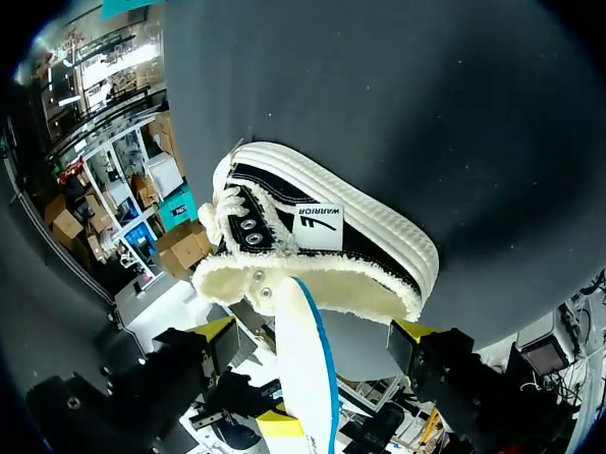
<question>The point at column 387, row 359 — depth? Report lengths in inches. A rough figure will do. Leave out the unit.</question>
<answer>11</answer>
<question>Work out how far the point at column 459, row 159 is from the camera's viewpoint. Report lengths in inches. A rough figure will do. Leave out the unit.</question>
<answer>4</answer>
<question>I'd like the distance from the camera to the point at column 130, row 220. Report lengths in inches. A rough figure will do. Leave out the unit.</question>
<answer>74</answer>
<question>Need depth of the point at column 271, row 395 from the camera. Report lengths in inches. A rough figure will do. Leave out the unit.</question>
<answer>8</answer>
